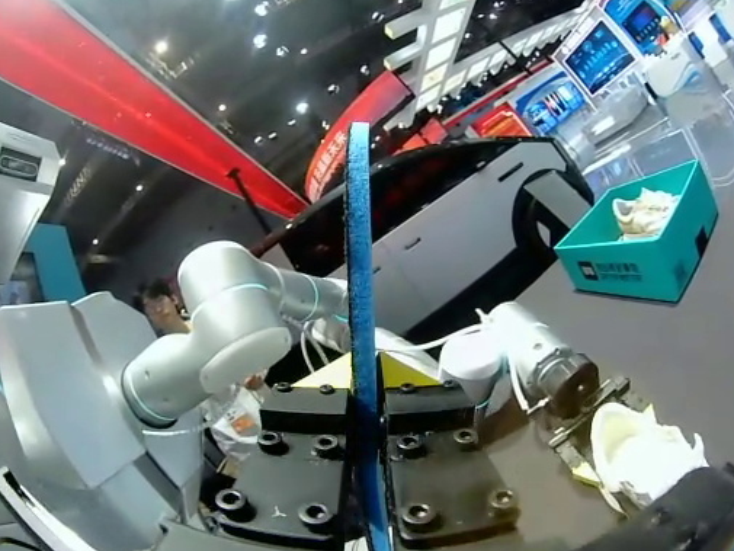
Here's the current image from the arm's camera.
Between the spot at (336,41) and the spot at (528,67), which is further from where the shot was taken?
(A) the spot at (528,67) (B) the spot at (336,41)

A

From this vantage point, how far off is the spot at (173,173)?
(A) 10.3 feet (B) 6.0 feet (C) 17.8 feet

C

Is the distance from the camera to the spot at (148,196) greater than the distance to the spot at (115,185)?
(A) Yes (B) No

A

